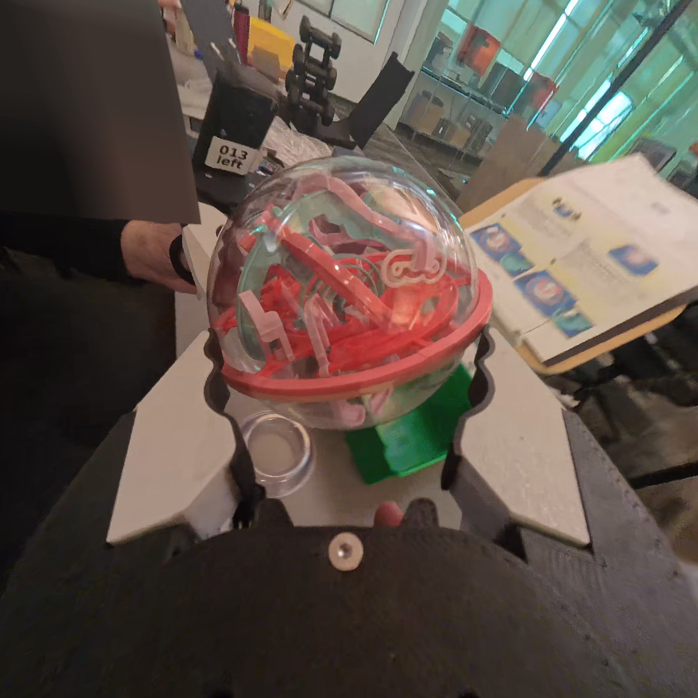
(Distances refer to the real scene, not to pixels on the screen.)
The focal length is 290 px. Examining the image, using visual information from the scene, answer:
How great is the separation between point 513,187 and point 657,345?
193.0cm

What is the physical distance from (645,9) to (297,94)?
18.443 feet

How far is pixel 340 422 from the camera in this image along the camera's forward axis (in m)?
0.134

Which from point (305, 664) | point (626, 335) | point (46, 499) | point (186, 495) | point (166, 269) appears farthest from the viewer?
point (626, 335)

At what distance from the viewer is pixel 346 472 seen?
0.401 metres

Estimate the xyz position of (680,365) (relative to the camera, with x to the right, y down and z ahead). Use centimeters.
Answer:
(185.7, 9.1, 164.3)

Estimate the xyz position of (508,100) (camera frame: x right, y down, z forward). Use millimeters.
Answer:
(2616, -4068, 4794)

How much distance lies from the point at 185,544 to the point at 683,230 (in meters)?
0.739

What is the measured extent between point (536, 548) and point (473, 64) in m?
6.240

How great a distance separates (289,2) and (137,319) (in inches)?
90.87

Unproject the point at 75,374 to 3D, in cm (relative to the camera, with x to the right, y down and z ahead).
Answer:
(-32.9, 3.1, 35.3)

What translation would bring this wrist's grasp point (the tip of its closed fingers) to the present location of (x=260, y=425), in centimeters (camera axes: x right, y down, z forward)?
(-12.0, 11.8, 24.1)

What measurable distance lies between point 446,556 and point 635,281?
1.888 ft

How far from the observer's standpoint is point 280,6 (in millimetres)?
1726

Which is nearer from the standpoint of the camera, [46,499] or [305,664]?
[305,664]

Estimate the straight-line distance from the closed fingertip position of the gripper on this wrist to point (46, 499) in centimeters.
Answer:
38.2

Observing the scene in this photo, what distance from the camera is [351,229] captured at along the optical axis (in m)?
0.125

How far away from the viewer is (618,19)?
3.824 m

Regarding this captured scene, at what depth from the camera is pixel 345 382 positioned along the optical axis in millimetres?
108

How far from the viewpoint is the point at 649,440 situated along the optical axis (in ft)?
6.891

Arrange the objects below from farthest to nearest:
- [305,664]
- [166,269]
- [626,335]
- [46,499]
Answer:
[626,335], [46,499], [166,269], [305,664]

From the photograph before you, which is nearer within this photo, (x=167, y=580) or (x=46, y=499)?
(x=167, y=580)

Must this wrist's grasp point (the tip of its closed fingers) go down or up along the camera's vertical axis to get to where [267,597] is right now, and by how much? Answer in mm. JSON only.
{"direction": "down", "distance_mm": 52}

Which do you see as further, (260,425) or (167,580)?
(260,425)

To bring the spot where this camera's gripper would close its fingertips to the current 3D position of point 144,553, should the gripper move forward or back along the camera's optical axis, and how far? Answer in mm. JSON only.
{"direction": "back", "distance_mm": 100}

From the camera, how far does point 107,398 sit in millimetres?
355

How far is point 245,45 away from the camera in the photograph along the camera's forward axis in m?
1.216
